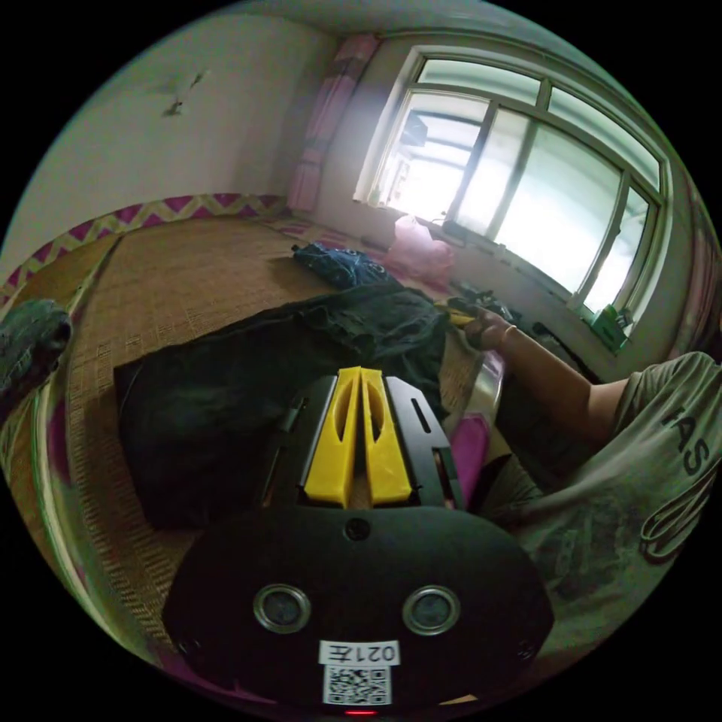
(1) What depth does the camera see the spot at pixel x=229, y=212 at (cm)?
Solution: Roughly 144.5 centimetres.
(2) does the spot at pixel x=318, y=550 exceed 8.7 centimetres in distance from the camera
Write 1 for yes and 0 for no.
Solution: 0
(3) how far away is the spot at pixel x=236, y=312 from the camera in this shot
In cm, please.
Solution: Roughly 40.2 centimetres.
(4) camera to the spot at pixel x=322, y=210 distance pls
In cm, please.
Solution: Roughly 169.4 centimetres.
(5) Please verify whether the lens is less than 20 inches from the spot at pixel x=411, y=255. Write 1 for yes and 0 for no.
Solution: 0
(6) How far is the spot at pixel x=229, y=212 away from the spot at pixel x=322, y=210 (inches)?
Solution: Roughly 36.1 inches.
